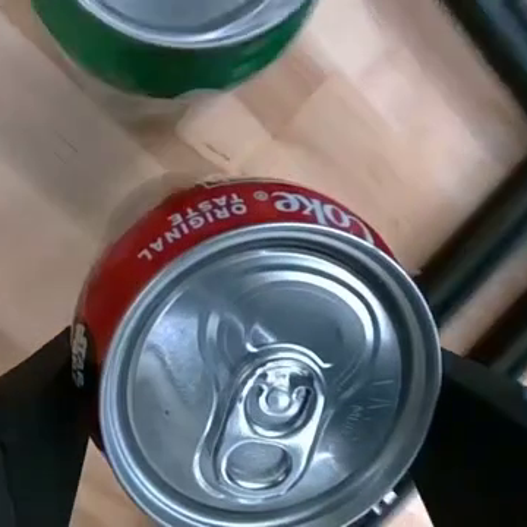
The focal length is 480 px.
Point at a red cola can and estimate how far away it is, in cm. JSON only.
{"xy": [255, 251], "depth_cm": 7.2}
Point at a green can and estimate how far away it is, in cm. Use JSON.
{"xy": [164, 30], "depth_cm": 8.5}
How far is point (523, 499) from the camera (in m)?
0.064
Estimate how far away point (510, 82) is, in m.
0.227
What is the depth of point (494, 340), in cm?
25.4
